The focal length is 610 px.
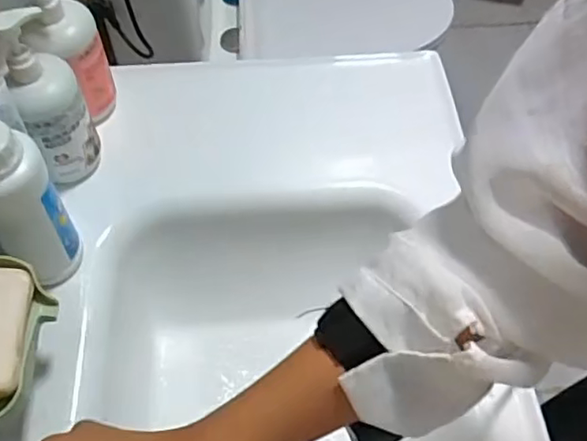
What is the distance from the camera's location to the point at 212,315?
0.668 m

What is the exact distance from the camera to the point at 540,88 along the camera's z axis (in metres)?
0.276

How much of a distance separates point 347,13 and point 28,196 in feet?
3.198

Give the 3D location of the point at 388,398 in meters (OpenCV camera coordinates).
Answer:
(0.046, 0.085, 0.299)

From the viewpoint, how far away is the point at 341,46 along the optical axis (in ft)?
4.229

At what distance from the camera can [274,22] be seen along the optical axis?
129.2 centimetres

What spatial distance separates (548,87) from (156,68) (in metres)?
0.524

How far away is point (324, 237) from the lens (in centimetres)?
64.7

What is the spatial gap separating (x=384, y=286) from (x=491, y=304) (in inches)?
1.95

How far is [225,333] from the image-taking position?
2.203 feet

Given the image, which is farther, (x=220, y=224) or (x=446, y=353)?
(x=220, y=224)

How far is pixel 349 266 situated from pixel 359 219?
51 mm

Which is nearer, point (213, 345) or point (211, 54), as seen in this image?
point (213, 345)

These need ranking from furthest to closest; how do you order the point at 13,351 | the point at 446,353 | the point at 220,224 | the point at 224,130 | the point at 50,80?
the point at 224,130
the point at 220,224
the point at 50,80
the point at 13,351
the point at 446,353

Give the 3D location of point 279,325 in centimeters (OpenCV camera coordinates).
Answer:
(-1.5, 11.3, 66.4)

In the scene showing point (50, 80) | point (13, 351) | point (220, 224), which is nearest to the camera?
point (13, 351)

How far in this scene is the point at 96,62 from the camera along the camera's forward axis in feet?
1.991

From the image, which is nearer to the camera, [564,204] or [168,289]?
[564,204]

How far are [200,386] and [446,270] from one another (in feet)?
1.482

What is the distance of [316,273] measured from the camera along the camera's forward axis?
2.148 ft

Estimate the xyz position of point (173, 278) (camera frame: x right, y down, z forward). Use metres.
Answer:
(-0.129, 0.063, 0.657)

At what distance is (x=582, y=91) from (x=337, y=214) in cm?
37.9

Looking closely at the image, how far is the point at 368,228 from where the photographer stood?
64.2cm
